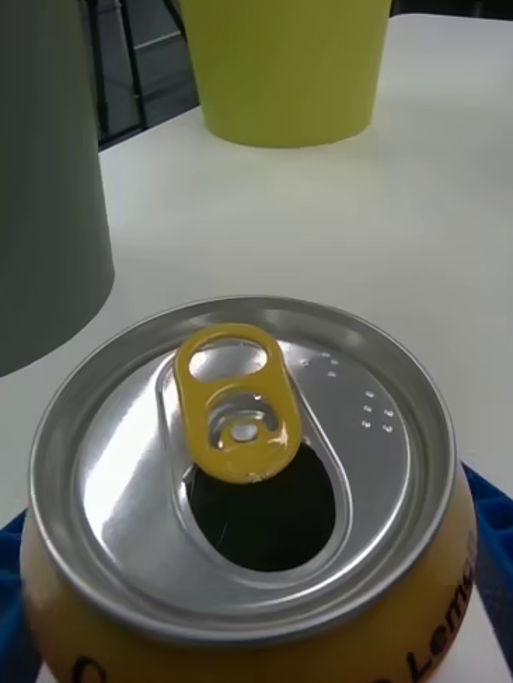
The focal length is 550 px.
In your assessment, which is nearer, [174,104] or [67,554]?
[67,554]

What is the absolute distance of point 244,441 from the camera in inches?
2.94

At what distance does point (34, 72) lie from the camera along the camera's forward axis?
21.3cm

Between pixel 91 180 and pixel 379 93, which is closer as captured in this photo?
pixel 91 180

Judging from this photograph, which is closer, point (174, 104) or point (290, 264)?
point (290, 264)

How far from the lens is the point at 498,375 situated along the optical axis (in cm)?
25.4

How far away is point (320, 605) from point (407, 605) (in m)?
0.012

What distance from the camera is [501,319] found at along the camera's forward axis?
28.3 cm

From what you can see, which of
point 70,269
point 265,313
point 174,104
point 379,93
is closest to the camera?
point 265,313

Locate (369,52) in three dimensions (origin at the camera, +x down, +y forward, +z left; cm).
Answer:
(-23.9, 44.0, -9.3)

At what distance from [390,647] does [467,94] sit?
60.4 cm

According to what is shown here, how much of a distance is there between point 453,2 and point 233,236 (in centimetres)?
145.6

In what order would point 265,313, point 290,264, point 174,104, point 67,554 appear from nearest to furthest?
point 67,554 < point 265,313 < point 290,264 < point 174,104

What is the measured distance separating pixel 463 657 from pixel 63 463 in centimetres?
15.1

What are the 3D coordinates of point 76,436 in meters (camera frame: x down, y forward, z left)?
(0.013, 0.079, 0.025)

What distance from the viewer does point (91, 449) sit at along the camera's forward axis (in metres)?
0.077

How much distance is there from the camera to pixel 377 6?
0.416 m

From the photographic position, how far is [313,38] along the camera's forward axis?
0.402 meters

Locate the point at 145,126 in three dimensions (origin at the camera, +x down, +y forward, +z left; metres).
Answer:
(-1.039, 2.637, 0.539)

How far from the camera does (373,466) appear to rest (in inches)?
2.87

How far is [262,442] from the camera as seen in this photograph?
0.244 feet

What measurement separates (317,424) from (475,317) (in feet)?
0.768

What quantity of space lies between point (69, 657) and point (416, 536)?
45 millimetres
